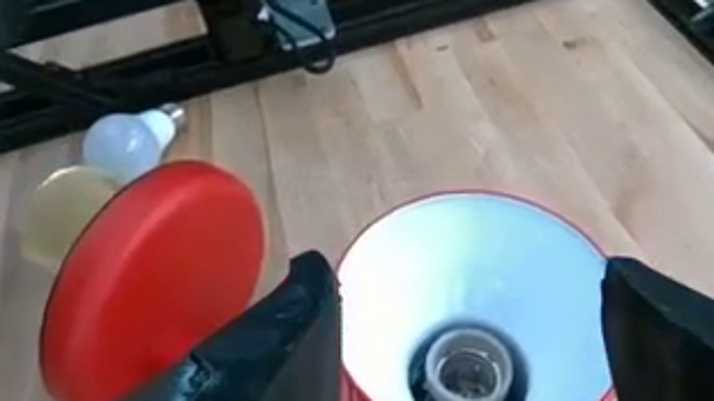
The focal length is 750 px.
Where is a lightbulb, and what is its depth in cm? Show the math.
Location: (134, 139)
Opposite edges: (85, 153), (171, 141)
Span in pixels = √((171 − 85)² + (153 − 141)²) = 87 px
Real span ≈ 6.8 cm
Distance from the camera = focal length × real span ÷ span in pixels = 750 × 6.8 ÷ 87 = 58.6 cm
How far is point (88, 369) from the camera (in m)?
0.35
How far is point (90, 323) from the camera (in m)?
0.34
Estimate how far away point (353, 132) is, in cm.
60.7
